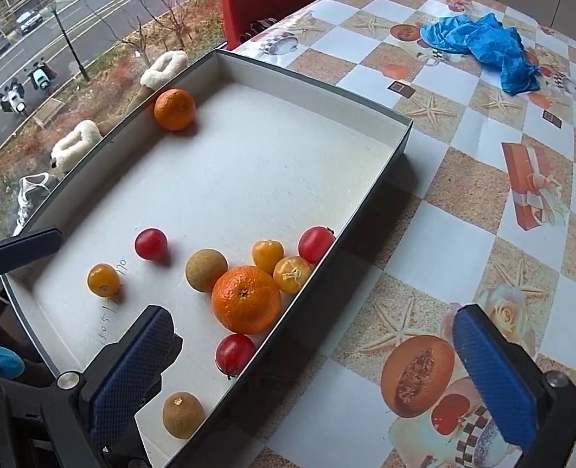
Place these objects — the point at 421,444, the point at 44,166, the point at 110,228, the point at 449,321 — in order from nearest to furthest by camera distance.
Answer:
the point at 421,444
the point at 449,321
the point at 110,228
the point at 44,166

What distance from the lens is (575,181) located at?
223 millimetres

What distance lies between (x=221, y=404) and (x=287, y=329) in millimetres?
63

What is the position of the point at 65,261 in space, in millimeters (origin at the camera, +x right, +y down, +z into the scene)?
(-184, 25, 230)

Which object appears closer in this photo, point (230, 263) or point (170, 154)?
point (230, 263)

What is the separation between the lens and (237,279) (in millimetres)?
179

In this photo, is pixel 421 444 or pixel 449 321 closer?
pixel 421 444

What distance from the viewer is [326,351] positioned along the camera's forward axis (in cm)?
19.0

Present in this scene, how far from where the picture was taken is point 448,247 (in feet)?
0.698

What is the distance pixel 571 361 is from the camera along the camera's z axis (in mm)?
156

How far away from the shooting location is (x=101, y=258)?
0.748 ft

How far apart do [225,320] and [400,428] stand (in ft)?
0.390

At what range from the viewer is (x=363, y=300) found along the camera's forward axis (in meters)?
0.203

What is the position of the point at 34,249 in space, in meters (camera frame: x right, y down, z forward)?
(-0.150, 0.011, 0.155)

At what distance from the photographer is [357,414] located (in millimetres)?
170

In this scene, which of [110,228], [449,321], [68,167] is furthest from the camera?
[68,167]

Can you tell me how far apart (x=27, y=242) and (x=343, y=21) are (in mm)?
421

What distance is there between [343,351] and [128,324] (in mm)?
141

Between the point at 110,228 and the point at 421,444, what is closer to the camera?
the point at 421,444

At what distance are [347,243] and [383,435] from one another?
0.127 meters

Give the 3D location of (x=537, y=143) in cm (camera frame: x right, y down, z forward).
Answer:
(24.0, -8.4, 24.7)

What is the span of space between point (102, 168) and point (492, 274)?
32.0 centimetres

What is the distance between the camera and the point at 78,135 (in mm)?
729
